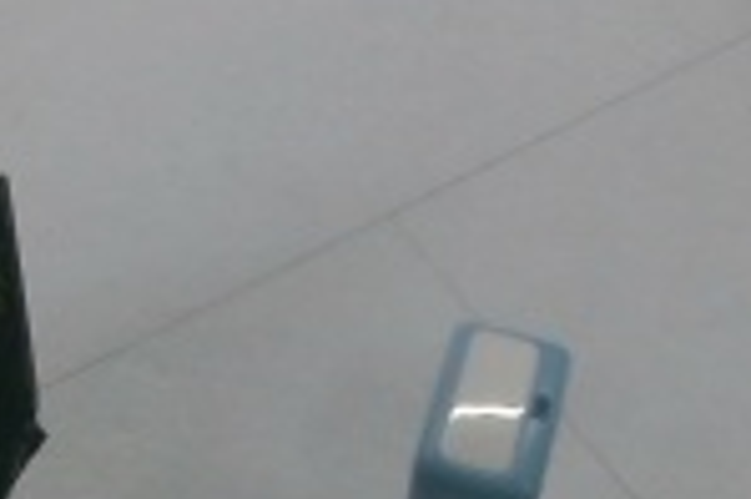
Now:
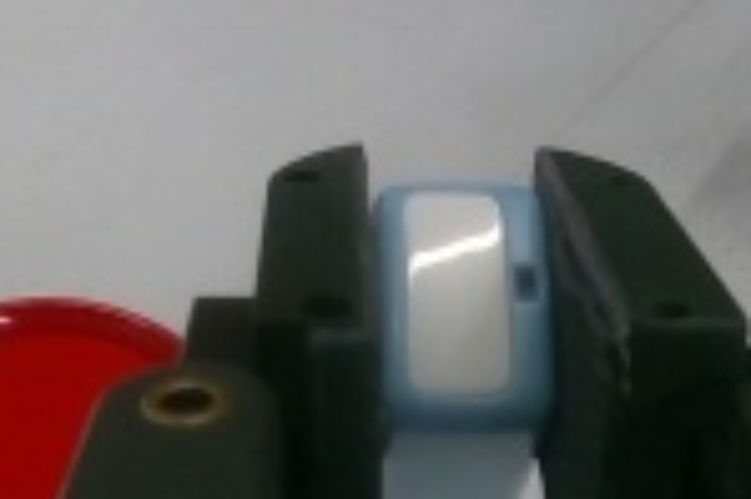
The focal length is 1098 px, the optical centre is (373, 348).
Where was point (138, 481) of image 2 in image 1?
on the gripper
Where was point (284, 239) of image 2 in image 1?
on the gripper
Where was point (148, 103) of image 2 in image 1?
out of view
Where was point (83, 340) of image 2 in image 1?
out of view
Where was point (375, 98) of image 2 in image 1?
out of view
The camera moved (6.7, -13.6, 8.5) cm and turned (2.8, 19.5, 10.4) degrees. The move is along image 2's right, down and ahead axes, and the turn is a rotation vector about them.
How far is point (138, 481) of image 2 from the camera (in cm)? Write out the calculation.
Same point in image 1: it moves with the camera, so can't triangulate
Depth by eye ≈ 7.1 cm
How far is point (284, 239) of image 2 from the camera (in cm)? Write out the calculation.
Same point in image 1: it moves with the camera, so can't triangulate
Depth by eye ≈ 9.8 cm
